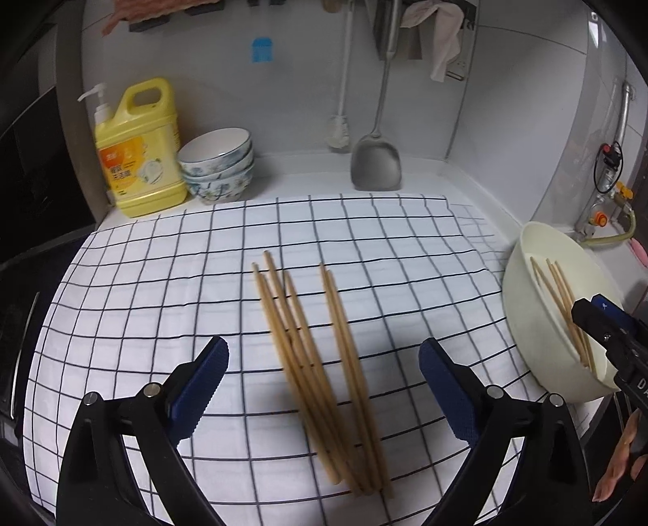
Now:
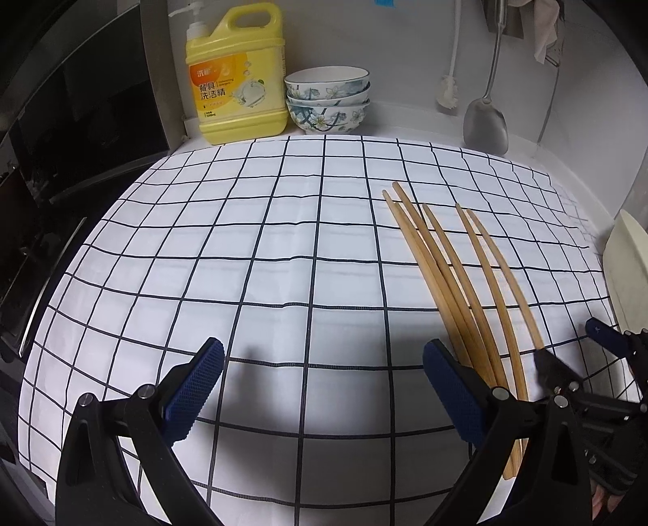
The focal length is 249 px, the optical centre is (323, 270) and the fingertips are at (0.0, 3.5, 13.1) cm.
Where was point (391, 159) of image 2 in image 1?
[268, 224]
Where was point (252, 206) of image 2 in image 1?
[155, 289]
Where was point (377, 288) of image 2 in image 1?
[237, 357]
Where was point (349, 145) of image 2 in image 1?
[233, 214]
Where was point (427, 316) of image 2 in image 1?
[274, 375]
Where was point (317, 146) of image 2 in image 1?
[206, 220]
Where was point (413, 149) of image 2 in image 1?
[291, 207]
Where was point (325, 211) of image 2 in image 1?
[204, 291]
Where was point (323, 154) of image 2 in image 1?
[210, 228]
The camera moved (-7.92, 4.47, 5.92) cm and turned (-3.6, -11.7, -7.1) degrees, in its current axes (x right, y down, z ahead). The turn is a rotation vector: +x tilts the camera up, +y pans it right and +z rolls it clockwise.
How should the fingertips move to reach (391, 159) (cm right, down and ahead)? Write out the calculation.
In image 1: (268, 224)
Lens distortion: too large to triangulate
Depth: about 26.8 cm
Right of the camera: about 8.0 cm
Down from the camera: about -13.2 cm
Offset = (right, down, depth) - fingertips = (8.0, -13.2, 26.8) - (0.0, 3.5, 13.1) = (8.0, -16.7, 13.7) cm
Between the fingers? no
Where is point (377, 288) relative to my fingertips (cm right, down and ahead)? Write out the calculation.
In image 1: (237, 357)
Lens distortion: too large to triangulate
Depth: about 16.4 cm
Right of the camera = (x - centre x) * depth / focal length = (377 - 323) * 16.4 / 249 = 3.6 cm
Down from the camera = (y - centre y) * depth / focal length = (288 - 270) * 16.4 / 249 = 1.2 cm
Offset = (right, down, depth) - fingertips = (3.6, 1.2, 16.4) - (0.0, 3.5, 13.1) = (3.6, -2.3, 3.3) cm
Between the fingers? no
